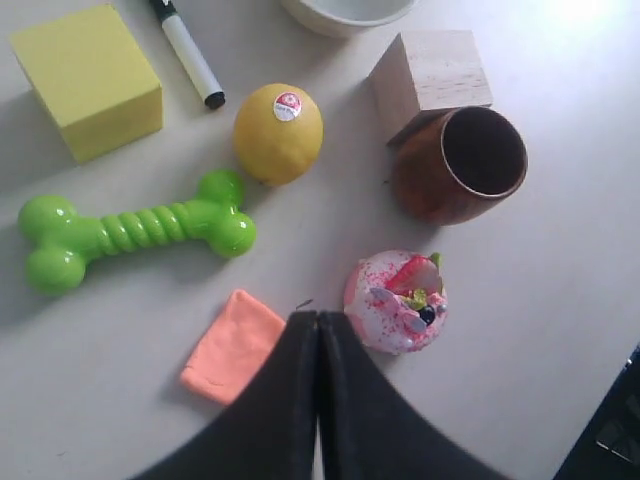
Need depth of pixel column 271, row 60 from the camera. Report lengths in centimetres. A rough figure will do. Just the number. 38
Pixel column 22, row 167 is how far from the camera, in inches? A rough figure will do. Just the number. 12
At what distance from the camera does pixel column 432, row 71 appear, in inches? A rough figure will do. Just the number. 14
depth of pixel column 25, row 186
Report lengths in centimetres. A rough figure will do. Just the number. 31
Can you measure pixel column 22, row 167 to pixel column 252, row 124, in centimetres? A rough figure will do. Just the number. 15
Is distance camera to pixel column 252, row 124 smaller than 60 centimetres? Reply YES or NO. YES.
